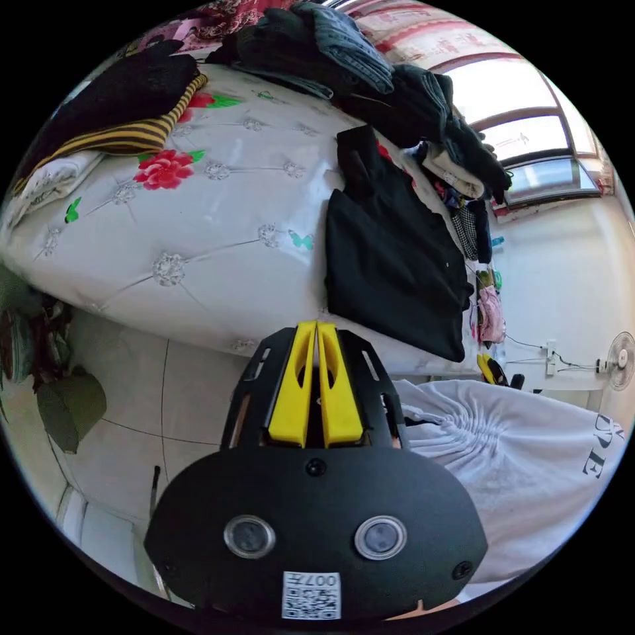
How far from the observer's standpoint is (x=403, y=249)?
41.5cm

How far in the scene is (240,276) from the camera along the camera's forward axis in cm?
21.5

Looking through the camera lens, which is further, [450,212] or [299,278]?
[450,212]

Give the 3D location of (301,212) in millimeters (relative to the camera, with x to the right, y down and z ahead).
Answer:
(-31, -181, 275)

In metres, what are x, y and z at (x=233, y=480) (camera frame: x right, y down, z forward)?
(-0.026, 0.047, 0.040)

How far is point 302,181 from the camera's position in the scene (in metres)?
0.281

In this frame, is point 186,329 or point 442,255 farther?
point 442,255

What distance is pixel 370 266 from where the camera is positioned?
1.104 feet

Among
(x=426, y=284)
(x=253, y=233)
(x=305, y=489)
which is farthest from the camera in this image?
(x=426, y=284)

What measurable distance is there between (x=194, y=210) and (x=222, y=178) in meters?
0.072

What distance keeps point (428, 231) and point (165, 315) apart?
28.69 inches

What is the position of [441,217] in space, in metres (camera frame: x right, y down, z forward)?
(0.493, -0.430, 0.594)

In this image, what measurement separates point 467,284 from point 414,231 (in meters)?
0.400

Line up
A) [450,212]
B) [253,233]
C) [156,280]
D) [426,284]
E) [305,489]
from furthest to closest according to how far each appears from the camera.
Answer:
[450,212] → [426,284] → [253,233] → [156,280] → [305,489]

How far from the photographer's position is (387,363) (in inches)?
14.98

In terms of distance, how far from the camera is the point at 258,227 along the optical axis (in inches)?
9.12

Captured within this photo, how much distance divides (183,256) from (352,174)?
35.1cm

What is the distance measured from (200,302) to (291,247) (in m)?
0.147

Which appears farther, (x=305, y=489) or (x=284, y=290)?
(x=284, y=290)

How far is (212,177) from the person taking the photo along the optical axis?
0.195 meters

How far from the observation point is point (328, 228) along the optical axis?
0.288m

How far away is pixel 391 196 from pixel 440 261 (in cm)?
28.2

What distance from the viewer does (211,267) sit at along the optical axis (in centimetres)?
19.5
